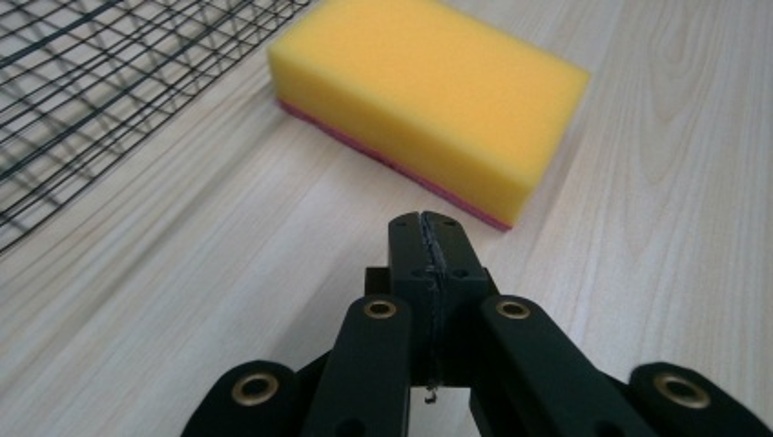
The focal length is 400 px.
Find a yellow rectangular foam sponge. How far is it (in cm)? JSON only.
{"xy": [436, 93], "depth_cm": 14.6}
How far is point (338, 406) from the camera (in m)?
0.05
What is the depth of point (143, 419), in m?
0.11
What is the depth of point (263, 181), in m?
0.15
